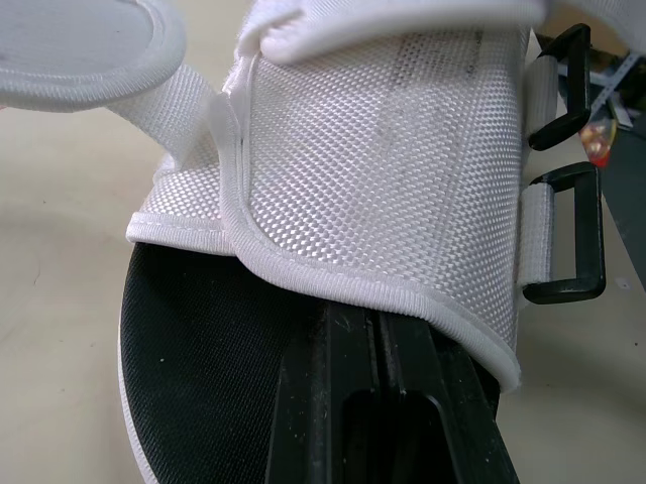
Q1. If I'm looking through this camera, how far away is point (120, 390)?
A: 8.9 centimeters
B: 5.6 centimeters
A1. A

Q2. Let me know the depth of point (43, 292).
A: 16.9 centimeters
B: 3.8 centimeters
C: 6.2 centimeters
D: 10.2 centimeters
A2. D

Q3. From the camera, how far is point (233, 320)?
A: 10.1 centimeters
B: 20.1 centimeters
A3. A

